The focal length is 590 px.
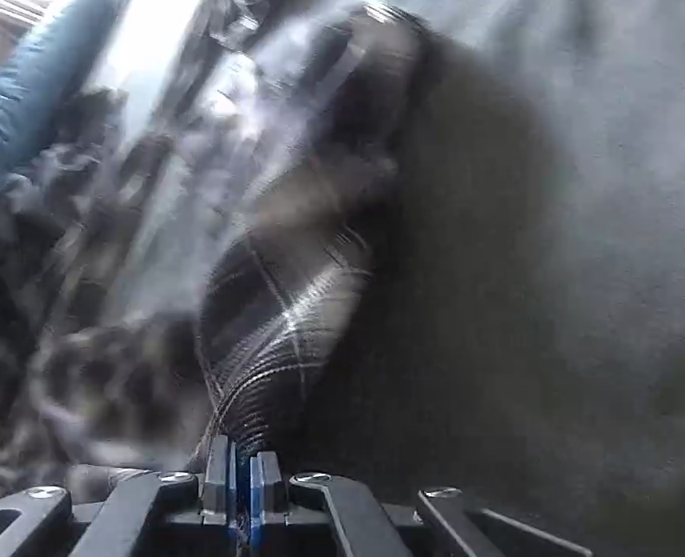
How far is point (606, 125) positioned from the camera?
0.517 feet

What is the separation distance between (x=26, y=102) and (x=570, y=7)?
1.18m

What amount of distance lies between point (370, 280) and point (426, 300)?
2.5 centimetres

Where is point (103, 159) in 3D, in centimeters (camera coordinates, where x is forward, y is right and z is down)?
(65.9, -27.7, -14.3)

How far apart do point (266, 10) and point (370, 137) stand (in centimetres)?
27.2

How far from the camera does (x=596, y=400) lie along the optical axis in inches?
5.12

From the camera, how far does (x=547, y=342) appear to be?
14.7cm

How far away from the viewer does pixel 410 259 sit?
0.20m

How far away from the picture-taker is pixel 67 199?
63.8cm

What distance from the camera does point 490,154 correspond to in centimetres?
18.8

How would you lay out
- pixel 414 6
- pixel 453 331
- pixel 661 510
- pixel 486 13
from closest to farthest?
pixel 661 510, pixel 453 331, pixel 486 13, pixel 414 6

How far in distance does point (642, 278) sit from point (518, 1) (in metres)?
0.13

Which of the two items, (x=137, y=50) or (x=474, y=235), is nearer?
(x=474, y=235)

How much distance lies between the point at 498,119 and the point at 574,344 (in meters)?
0.09

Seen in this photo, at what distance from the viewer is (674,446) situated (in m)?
0.11

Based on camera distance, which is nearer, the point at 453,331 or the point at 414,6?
the point at 453,331

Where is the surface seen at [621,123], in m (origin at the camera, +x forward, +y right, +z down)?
(0.154, 0.081, -0.044)

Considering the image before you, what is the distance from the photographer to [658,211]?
0.14 metres

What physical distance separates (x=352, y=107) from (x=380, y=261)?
2.11 inches

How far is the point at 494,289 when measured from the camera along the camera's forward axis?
16.7cm

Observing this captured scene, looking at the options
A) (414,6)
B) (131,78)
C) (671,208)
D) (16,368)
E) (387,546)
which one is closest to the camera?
(387,546)

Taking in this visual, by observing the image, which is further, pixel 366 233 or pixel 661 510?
pixel 366 233

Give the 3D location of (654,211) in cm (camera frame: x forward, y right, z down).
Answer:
(13.7, 8.0, -1.7)
